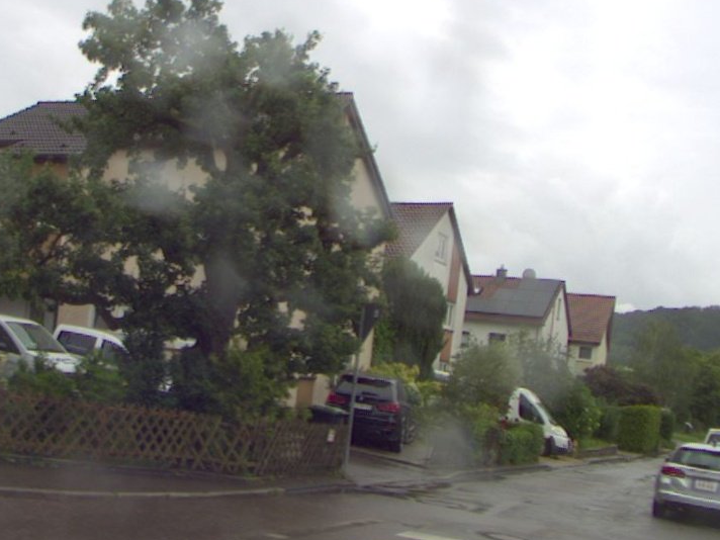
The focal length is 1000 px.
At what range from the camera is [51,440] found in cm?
1239

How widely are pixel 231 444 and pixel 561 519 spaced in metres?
6.02

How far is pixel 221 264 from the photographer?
14537 mm

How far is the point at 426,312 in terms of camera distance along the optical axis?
116 ft

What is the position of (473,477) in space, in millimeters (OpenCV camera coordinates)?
(2626, 4776, 24577)

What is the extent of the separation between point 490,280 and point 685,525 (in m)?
49.2

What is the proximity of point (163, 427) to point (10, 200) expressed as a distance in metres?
3.85

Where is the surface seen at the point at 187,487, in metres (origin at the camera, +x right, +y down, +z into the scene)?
(-2.24, 2.76, 12.88)

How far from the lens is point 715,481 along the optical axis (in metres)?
19.6

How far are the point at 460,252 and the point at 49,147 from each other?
85.4 feet

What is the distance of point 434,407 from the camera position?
98.2 feet

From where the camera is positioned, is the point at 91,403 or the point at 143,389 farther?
the point at 143,389

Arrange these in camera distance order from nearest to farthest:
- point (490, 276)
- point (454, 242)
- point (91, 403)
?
point (91, 403) → point (454, 242) → point (490, 276)

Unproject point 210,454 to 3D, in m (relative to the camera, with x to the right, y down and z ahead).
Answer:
(-2.14, 2.57, 14.29)

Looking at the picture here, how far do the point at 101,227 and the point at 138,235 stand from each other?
1.68 meters

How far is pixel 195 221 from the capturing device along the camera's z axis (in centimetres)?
1435

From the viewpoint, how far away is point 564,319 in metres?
69.2

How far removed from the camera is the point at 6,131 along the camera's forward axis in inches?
1209

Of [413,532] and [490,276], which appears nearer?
[413,532]

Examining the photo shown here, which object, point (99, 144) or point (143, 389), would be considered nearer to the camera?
point (143, 389)

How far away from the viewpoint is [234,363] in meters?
14.9

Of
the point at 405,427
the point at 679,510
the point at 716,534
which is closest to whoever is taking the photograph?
the point at 716,534

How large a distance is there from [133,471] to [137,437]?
1.72 ft
